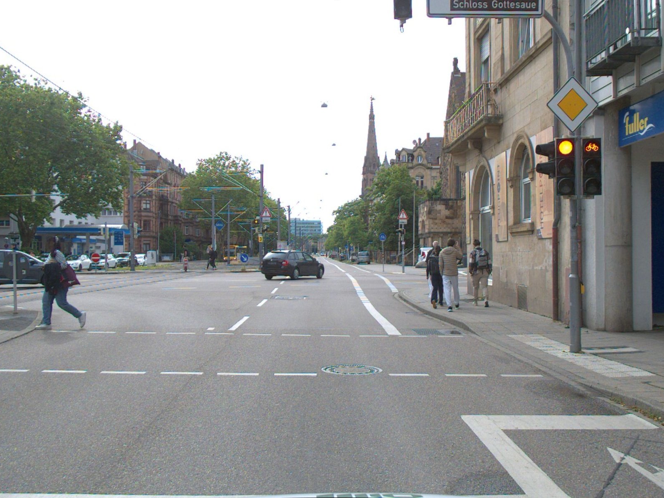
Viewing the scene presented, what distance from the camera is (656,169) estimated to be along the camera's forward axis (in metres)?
12.4

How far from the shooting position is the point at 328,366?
28.4ft

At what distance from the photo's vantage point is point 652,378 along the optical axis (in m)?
7.76

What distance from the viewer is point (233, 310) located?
17032 mm

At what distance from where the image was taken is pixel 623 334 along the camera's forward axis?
11.6 m

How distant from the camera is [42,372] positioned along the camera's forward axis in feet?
26.0

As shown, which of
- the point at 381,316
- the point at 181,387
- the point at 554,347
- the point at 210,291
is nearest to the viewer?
the point at 181,387

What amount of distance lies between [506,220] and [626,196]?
5371 mm

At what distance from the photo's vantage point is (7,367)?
27.2ft

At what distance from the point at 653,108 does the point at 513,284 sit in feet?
22.2

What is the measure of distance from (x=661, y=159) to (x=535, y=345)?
4404mm

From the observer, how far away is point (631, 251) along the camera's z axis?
12098mm

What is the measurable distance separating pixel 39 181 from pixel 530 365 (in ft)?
220

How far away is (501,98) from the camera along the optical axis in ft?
57.9

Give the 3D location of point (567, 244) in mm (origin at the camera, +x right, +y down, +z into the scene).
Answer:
(4642, -82, 13199)

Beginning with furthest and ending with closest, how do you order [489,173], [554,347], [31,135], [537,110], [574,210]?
[31,135], [489,173], [537,110], [574,210], [554,347]

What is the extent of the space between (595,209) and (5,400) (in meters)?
10.2

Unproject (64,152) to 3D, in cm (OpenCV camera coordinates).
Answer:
(-3084, -1069, 7748)

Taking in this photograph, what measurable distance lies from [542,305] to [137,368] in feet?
31.1

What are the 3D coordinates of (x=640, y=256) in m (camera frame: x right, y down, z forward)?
(5.67, 0.13, 12.28)

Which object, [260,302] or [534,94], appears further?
[260,302]

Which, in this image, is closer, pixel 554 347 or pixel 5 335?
pixel 554 347

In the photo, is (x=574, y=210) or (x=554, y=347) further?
(x=574, y=210)
